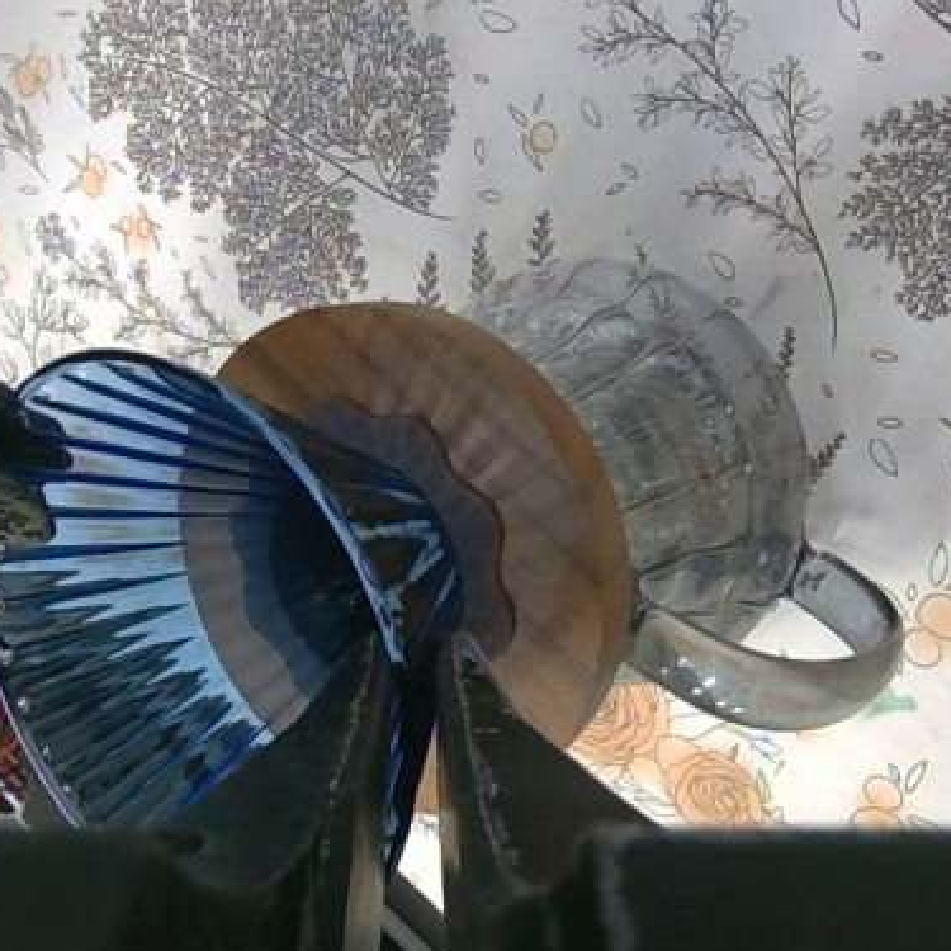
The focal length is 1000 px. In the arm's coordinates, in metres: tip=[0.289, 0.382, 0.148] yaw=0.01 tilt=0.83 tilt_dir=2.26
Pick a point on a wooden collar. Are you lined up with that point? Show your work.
Wooden collar: at (513, 495)
Going straight down, the gripper lands at: (435, 645)
Gap right in the image ≈ 0.001 m
Gap up in the image ≈ 0.020 m
Image right, in the arm's axes = (cos(yaw), sin(yaw)) = (cos(0.01), sin(0.01)) = (1.000, 0.010)
Image up, in the arm's axes = (-sin(yaw), cos(yaw)) = (-0.010, 1.000)
Move = gap right · image right + gap up · image up = 0.001 · (1.000, 0.010) + 0.020 · (-0.010, 1.000) = (0.001, 0.020) m
Goal = tip + move = (0.289, 0.382) + (0.001, 0.020) = (0.290, 0.402) m
Length of the move = √(0.001² + 0.020²) = 0.02002 m
Lined up (within 0.02 m)? 0.02002 ≥ 0.02, so no
